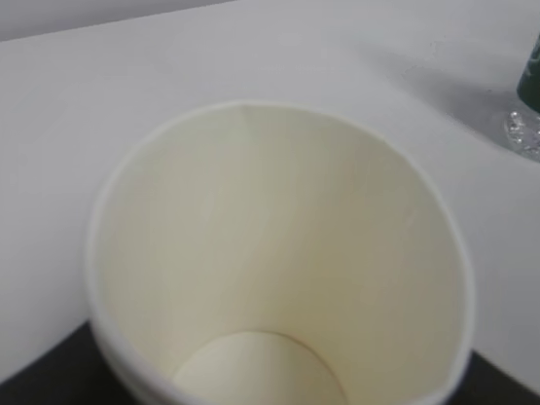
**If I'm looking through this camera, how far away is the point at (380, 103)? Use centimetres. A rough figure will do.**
29 cm

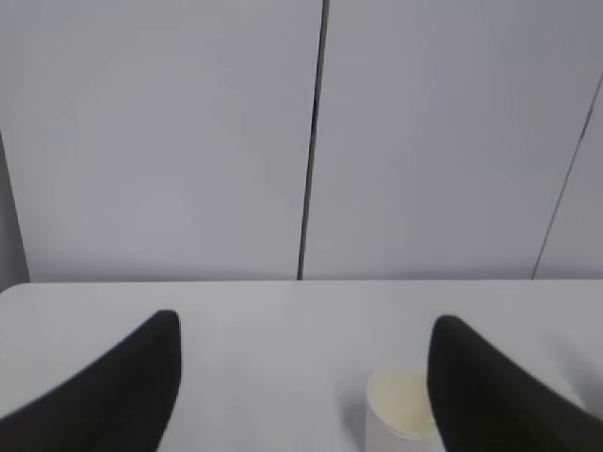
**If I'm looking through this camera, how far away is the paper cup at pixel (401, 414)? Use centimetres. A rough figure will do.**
45 cm

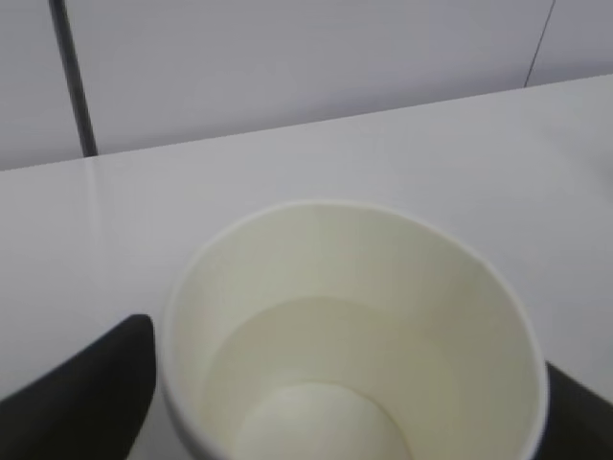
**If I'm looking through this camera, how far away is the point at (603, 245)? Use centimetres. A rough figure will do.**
25 cm

